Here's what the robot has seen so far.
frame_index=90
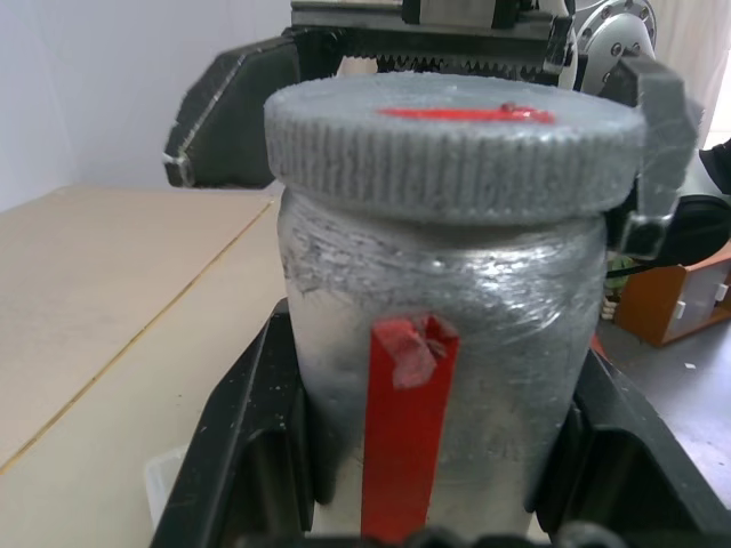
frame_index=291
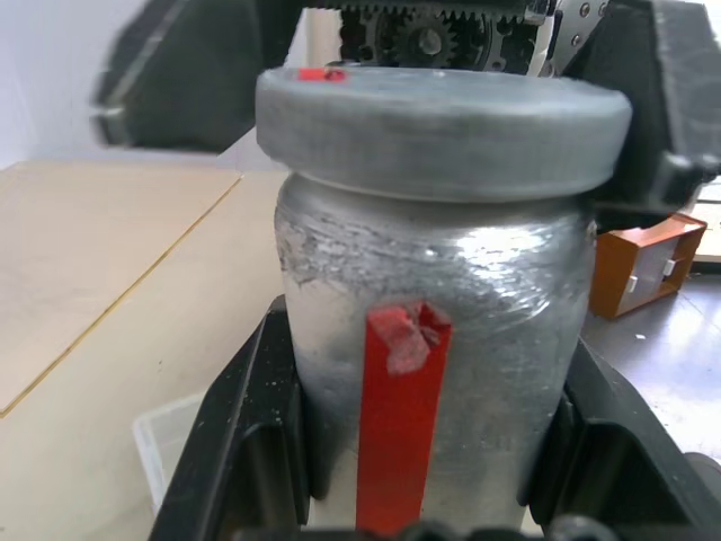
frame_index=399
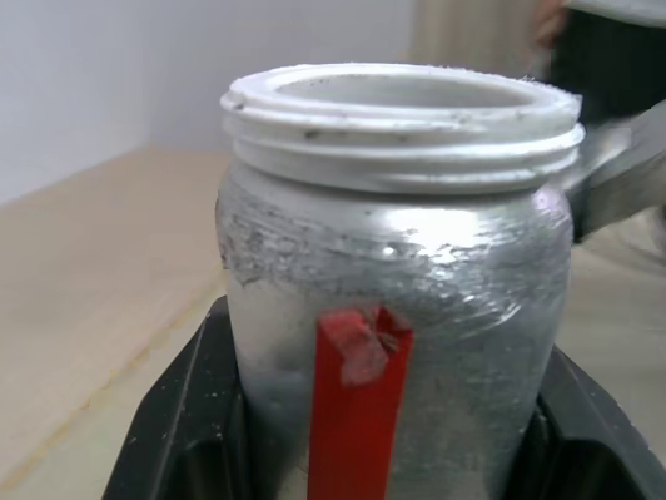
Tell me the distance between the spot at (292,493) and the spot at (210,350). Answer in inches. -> about 0.9 inches
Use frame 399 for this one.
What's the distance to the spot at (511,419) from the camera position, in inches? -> about 2.4 inches
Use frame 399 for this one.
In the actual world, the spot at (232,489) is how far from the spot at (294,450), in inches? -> about 0.4 inches
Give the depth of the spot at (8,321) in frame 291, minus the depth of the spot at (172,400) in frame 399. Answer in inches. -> 11.6 inches
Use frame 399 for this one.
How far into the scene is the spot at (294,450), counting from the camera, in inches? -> about 2.4 inches
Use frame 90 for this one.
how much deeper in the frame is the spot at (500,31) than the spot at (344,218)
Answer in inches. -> about 1.5 inches
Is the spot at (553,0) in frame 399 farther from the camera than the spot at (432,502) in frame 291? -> yes
